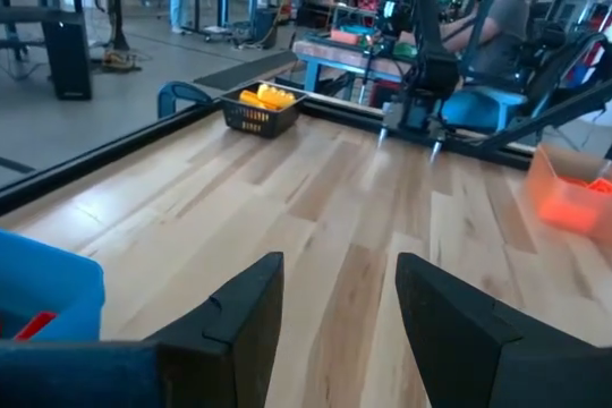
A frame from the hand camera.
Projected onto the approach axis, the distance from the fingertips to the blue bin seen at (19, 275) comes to 0.118 m.
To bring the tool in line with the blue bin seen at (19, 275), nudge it left.
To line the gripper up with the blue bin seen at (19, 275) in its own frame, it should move 0.209 m to the left and 0.072 m down.
